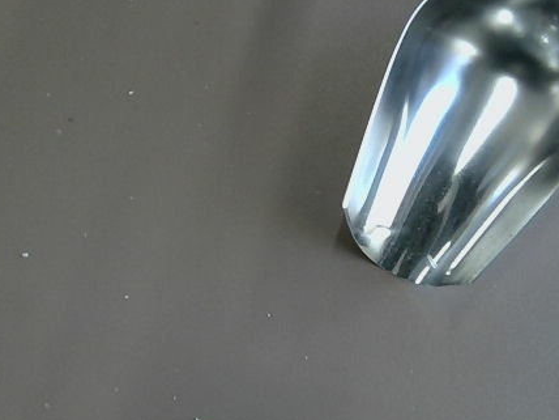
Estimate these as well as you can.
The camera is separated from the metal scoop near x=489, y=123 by 273 mm.
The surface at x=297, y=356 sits 286 mm from the camera.
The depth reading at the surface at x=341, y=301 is 288 mm.
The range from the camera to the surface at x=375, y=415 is 277 mm.
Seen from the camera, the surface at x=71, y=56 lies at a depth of 326 mm.
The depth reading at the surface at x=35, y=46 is 329 mm.
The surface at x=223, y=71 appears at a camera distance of 317 mm.
